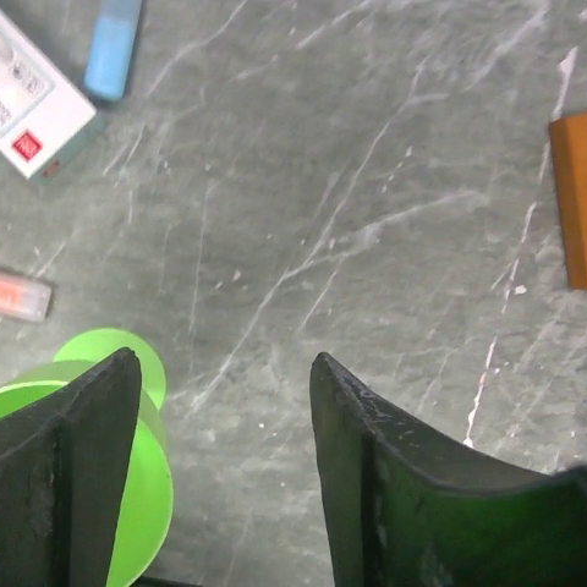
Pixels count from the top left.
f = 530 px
Suppose a toy car drives from the blue marker near [113, 42] straight to the photo's left side. Does it have to cross the middle of the photo?
Answer:
No
Mirror this picture across its horizontal midline: is the blue marker near [113, 42] now right or left of centre?
Answer:
Left
